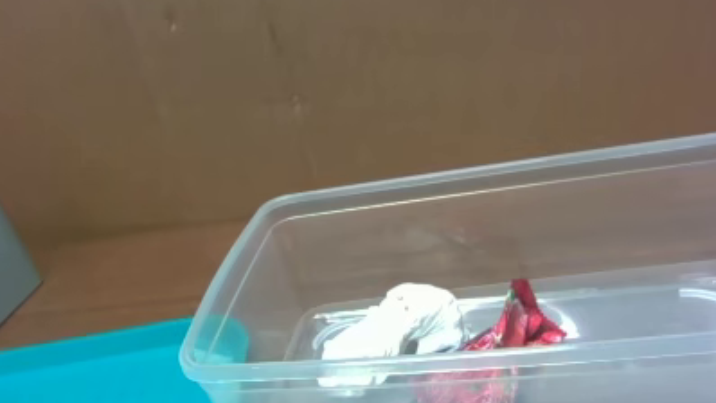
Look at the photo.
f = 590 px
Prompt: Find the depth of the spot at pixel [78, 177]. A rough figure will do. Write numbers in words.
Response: Six hundred seventy-five millimetres.

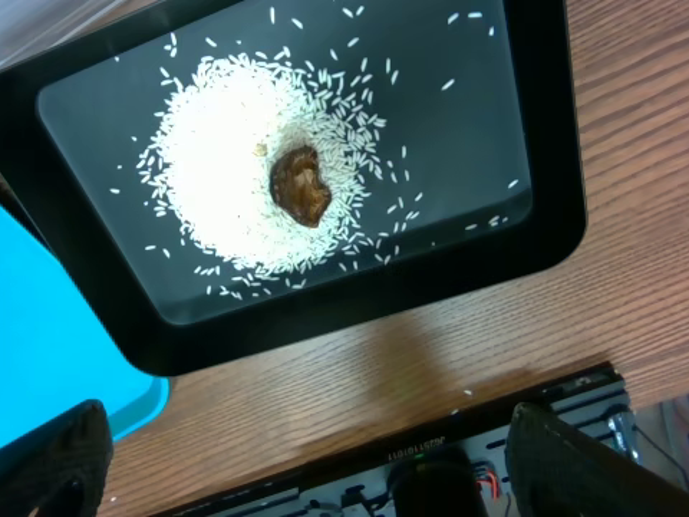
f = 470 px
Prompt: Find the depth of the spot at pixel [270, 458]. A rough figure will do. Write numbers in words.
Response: Three hundred eighty-two millimetres.

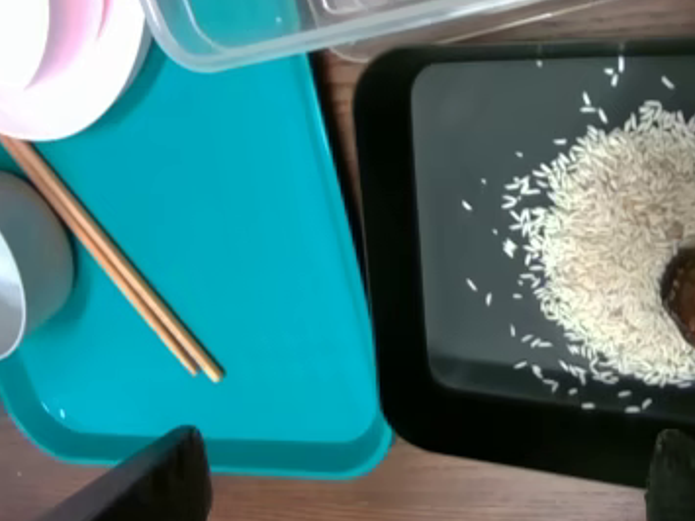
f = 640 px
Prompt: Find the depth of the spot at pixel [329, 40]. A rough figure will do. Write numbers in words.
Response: One hundred eighty-eight millimetres.

